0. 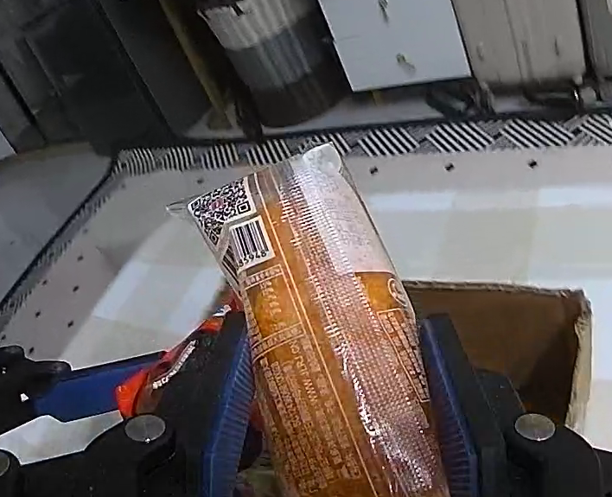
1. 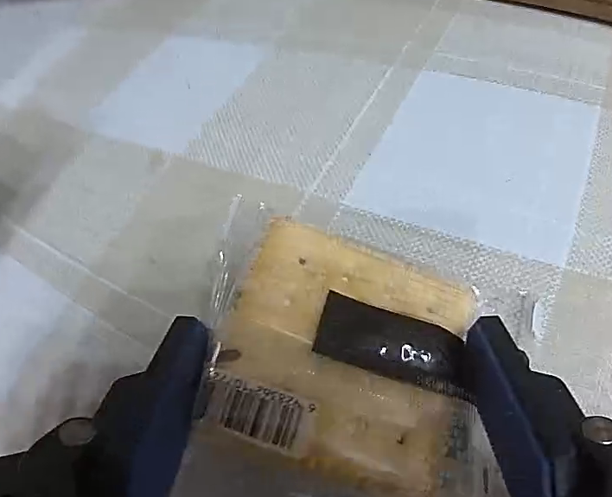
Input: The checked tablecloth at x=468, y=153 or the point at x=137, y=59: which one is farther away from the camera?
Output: point at x=137, y=59
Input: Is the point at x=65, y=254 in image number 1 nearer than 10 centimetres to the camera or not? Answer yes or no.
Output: No
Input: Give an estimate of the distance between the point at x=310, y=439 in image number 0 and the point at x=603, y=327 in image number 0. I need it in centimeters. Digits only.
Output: 28.8
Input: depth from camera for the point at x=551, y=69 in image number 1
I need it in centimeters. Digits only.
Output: 20.8
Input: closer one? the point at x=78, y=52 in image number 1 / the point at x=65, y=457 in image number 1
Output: point at x=65, y=457 in image number 1
